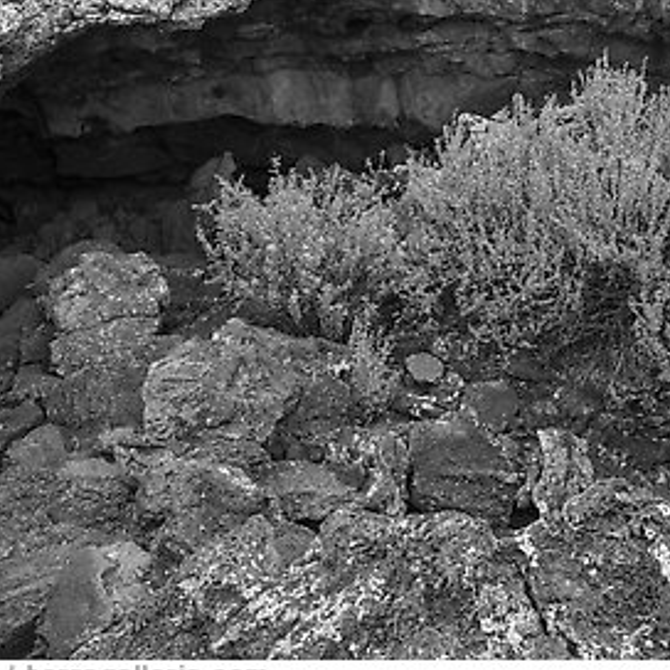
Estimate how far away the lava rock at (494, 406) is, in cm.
578.5
